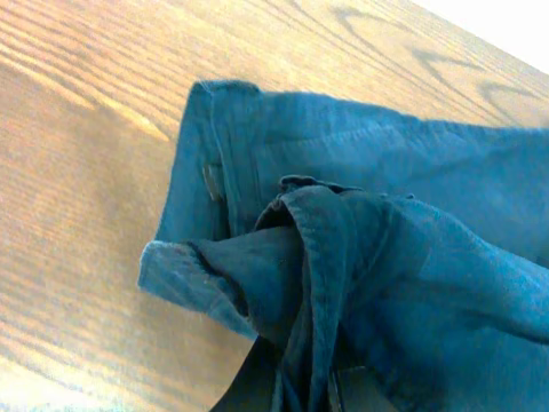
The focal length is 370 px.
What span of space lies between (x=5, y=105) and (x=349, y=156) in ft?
0.892

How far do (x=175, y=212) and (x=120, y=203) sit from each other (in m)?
0.040

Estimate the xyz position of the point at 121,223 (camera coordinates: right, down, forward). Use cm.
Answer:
(-10.8, 1.3, 27.3)

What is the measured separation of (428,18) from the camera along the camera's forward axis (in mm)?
474

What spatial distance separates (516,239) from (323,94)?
23.9cm

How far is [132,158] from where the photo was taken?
295 millimetres

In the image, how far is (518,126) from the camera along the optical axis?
0.433 meters

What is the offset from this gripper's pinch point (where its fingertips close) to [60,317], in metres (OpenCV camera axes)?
(-0.140, 0.036, 0.146)

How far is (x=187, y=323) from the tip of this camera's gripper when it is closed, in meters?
0.180

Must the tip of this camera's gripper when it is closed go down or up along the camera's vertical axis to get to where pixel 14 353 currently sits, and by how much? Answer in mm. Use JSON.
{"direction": "down", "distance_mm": 52}

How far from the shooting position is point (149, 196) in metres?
0.286

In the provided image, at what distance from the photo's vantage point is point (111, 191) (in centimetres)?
28.1

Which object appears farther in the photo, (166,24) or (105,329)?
(166,24)

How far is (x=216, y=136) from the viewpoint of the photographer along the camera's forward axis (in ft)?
1.007

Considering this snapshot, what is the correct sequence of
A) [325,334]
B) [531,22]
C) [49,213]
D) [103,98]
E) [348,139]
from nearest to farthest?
[325,334], [49,213], [103,98], [348,139], [531,22]

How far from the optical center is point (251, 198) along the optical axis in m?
0.291

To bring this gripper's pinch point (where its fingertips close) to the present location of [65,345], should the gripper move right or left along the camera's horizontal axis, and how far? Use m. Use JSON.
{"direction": "left", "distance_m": 0.134}

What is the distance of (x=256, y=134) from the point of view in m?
0.318

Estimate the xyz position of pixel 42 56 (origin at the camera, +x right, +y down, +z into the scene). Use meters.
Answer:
(-0.185, -0.120, 0.311)

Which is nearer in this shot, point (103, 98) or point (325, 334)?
point (325, 334)

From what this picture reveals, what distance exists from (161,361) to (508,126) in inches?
17.59

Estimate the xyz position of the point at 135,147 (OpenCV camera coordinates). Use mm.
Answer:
(-108, -46, 299)

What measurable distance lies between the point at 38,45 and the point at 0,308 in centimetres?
20.9

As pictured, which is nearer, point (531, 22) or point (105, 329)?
point (105, 329)

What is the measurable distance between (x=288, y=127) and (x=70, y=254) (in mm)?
193

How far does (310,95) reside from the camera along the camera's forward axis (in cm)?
35.2

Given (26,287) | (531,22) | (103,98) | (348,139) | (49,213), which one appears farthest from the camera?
(531,22)
